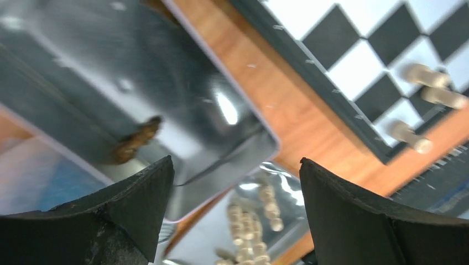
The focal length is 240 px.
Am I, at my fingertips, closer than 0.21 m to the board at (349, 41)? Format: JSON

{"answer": true}

